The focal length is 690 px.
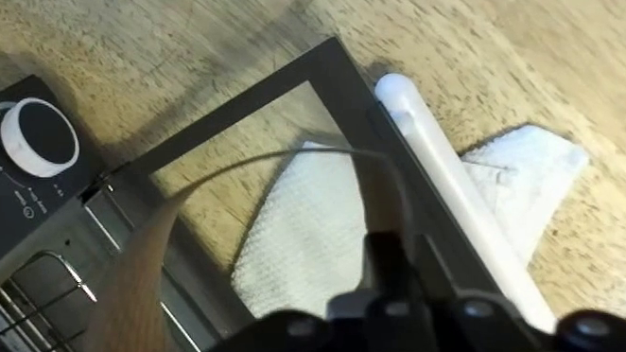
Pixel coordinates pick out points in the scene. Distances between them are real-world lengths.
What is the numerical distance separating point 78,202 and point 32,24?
4.62 inches

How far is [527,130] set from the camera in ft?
1.300

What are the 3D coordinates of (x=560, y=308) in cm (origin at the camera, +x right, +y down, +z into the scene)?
(15.4, 8.4, 44.3)

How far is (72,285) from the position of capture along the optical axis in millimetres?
372

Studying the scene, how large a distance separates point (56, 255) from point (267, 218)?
0.126 metres

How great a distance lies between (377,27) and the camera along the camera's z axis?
394 mm

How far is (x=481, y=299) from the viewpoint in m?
0.132

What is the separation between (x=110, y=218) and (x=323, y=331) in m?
0.305

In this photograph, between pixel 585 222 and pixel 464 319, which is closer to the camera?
pixel 464 319

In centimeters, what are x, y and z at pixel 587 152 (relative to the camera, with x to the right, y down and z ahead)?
(15.5, -1.3, 40.5)

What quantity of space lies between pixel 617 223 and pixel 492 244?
89 millimetres

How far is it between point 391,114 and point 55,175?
0.184 m

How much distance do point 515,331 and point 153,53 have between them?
33.5 cm

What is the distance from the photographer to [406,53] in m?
0.397

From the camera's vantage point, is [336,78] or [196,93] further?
[196,93]

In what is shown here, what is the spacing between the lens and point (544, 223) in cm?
41.5

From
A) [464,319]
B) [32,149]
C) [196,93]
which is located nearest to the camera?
[464,319]

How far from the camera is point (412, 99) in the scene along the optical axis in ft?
1.192

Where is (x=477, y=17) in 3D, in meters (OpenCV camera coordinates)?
(0.089, -0.086, 0.385)

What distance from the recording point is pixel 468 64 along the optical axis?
0.395 metres

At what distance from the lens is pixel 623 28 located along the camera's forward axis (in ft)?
1.243

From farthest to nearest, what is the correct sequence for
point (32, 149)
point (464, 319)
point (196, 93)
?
point (196, 93)
point (32, 149)
point (464, 319)

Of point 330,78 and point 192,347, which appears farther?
point 192,347
